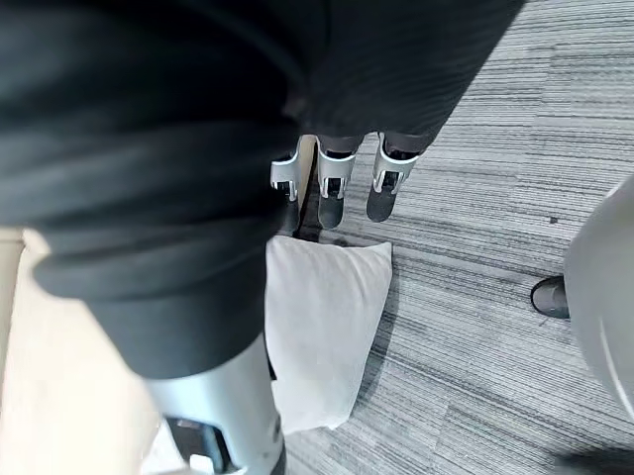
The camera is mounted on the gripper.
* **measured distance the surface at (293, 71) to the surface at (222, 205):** 3 centimeters
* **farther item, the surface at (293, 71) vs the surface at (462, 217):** the surface at (462, 217)
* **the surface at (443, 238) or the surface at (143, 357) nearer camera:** the surface at (143, 357)
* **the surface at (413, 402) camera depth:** 58 centimeters
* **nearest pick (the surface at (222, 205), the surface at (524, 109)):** the surface at (222, 205)
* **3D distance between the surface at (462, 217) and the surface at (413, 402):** 36 centimeters
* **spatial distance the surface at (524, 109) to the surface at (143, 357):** 63 centimeters
